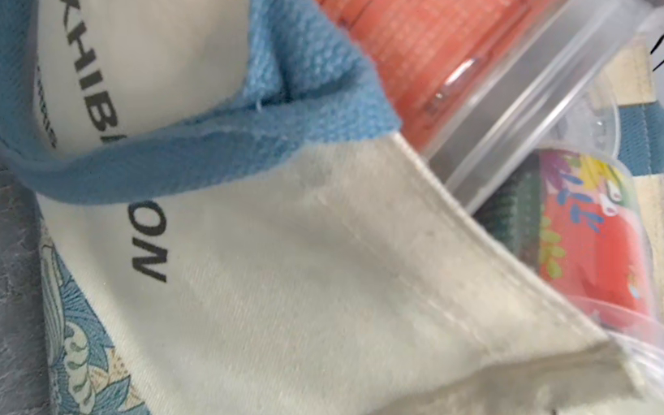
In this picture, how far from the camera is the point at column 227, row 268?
~15.4 centimeters.
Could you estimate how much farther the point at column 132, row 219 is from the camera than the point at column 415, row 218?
~4.6 centimeters.
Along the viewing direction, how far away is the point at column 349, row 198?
~11.9 centimeters.
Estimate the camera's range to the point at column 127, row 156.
~12.3 centimeters.
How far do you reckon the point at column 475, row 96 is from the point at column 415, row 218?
~2.6 centimeters.
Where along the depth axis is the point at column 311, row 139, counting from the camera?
~9.8 centimeters.
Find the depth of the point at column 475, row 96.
~11.2 centimeters.
